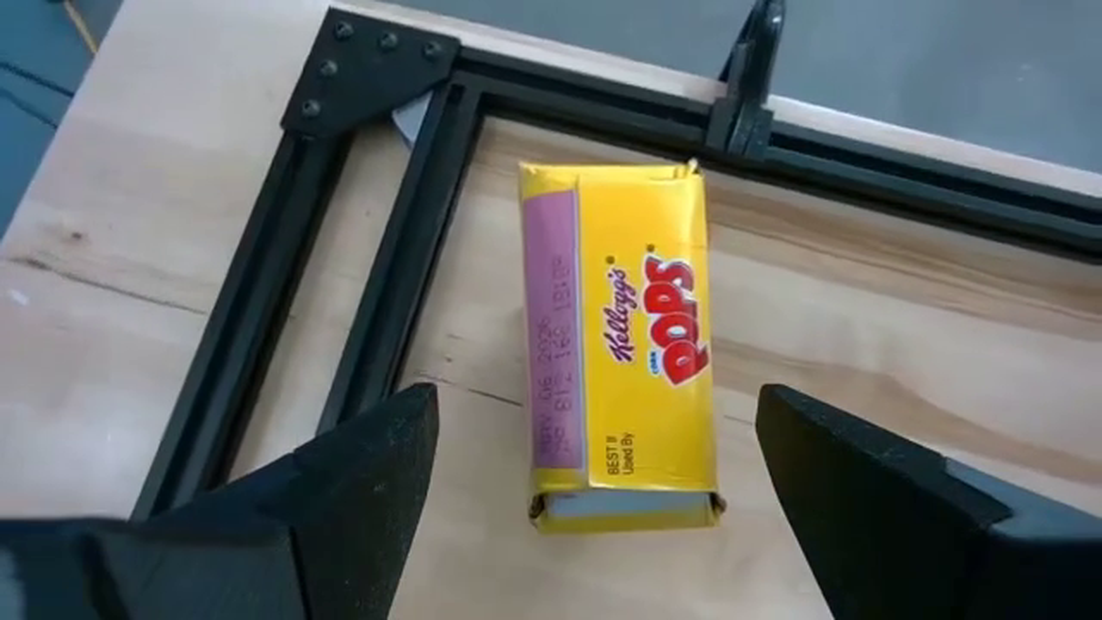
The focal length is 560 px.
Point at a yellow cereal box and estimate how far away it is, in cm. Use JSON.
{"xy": [622, 345], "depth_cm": 10.7}
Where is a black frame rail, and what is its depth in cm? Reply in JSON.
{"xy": [414, 259], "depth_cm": 23.2}
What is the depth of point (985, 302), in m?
0.244
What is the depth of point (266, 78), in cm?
26.4
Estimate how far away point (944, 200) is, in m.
0.237
